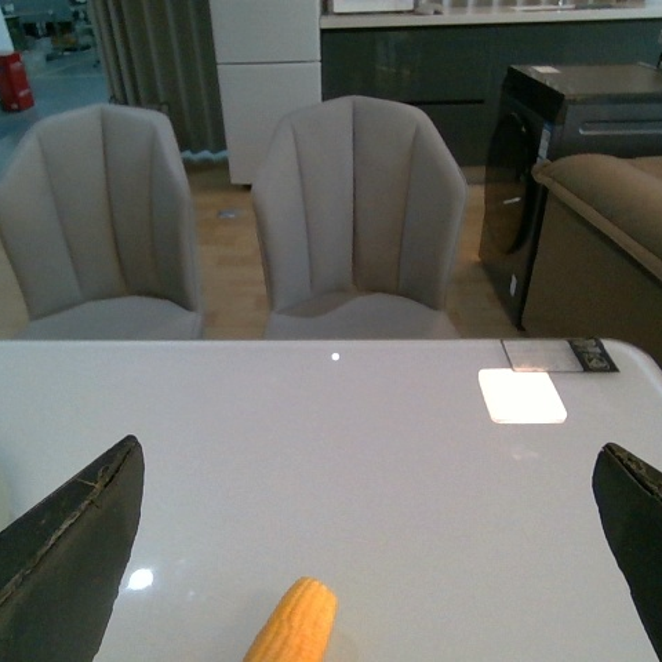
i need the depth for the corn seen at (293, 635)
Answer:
14.4 inches
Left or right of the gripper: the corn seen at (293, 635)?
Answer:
Left
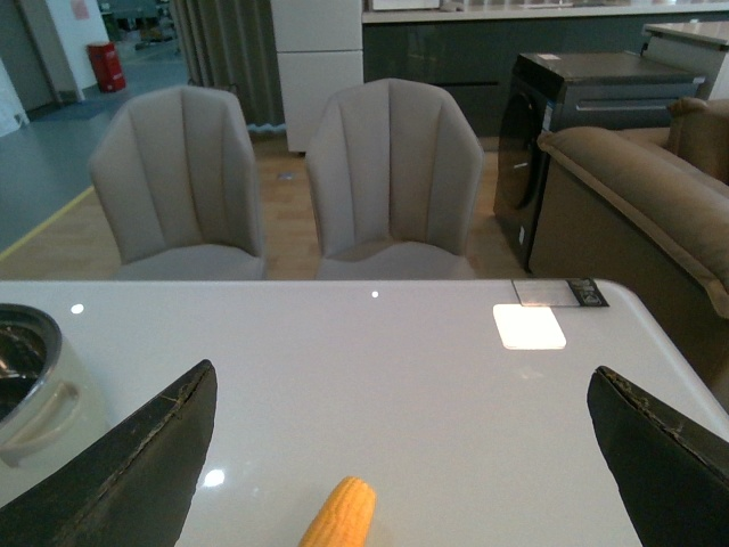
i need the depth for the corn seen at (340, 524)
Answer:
14.4 inches
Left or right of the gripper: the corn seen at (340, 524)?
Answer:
Left
